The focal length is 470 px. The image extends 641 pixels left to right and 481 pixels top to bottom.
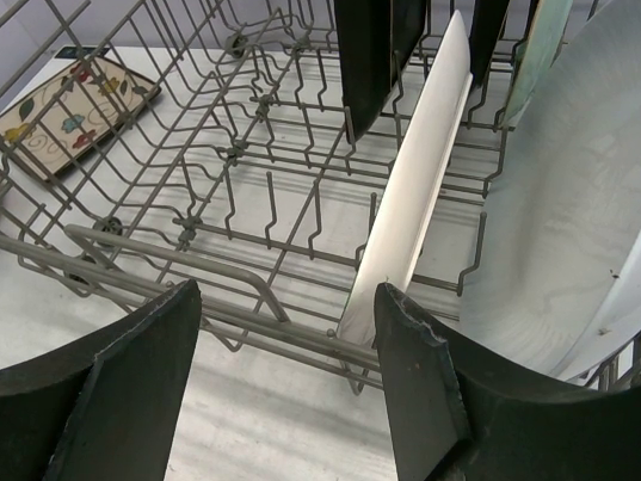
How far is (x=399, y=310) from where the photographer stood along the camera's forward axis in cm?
11.8

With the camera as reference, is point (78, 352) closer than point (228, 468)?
Yes

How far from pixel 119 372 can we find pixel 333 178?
0.439 metres

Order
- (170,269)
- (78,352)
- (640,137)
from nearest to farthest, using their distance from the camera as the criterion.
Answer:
(78,352)
(640,137)
(170,269)

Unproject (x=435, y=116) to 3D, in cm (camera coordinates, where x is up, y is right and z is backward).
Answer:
(7.8, 7.1, -29.4)

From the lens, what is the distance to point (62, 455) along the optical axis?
65 mm

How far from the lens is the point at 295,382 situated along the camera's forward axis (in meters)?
0.400

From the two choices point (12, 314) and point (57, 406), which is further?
point (12, 314)

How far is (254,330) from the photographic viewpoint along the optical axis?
28.4 cm

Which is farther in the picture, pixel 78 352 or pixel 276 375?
pixel 276 375

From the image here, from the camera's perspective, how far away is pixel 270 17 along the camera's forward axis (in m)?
0.635

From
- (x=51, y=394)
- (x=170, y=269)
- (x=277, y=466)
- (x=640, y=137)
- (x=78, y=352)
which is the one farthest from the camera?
(x=170, y=269)

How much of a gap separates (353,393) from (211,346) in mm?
141

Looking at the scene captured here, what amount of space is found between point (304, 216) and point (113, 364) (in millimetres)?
412

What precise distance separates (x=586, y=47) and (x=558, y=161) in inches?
3.15

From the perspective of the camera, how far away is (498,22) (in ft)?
1.190

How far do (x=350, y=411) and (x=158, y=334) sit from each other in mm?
302

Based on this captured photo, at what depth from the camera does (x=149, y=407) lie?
0.102m

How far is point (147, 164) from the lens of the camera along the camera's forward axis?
1.901 ft

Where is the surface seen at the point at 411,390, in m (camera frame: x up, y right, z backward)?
(-0.033, 0.020, -0.103)

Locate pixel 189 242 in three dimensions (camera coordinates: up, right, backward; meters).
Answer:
(-0.003, -0.138, -0.487)

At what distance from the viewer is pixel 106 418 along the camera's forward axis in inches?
3.13

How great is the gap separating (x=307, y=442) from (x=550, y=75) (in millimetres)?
325
